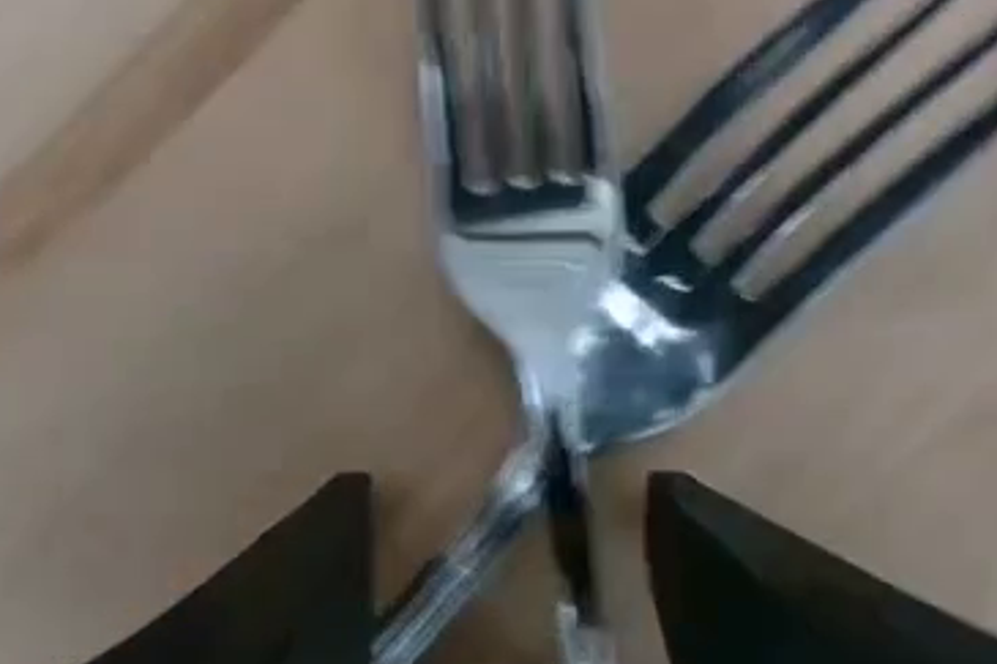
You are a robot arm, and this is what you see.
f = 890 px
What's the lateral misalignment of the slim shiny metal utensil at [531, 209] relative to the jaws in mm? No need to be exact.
3 millimetres right.
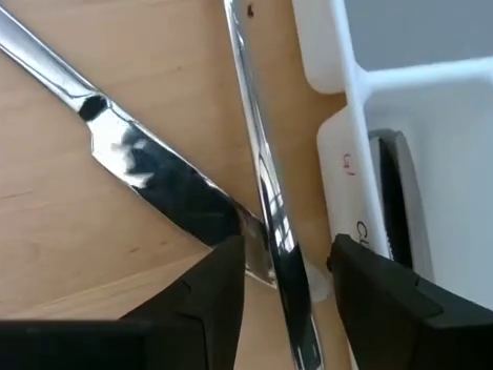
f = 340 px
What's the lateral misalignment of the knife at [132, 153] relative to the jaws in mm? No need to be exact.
50 millimetres left.
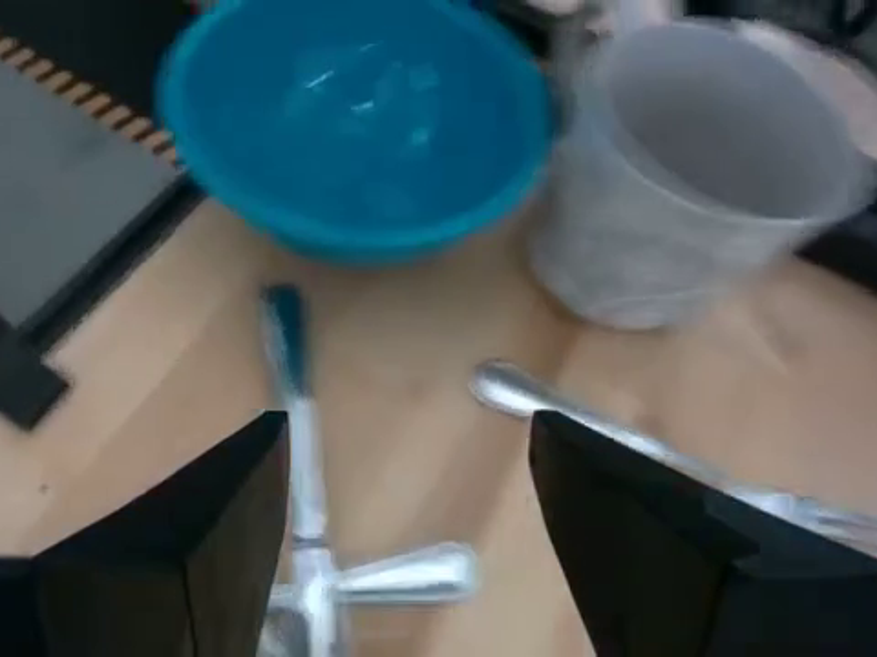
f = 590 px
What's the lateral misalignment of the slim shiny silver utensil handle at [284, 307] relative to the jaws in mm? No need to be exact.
40 millimetres left.
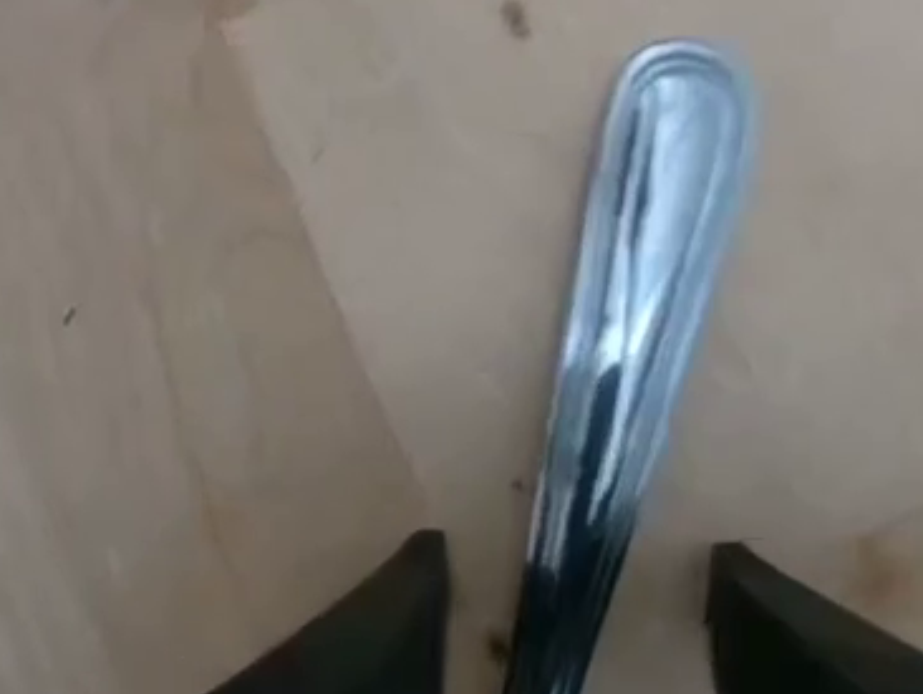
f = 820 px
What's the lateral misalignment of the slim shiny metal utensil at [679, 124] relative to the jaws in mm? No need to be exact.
13 millimetres right.
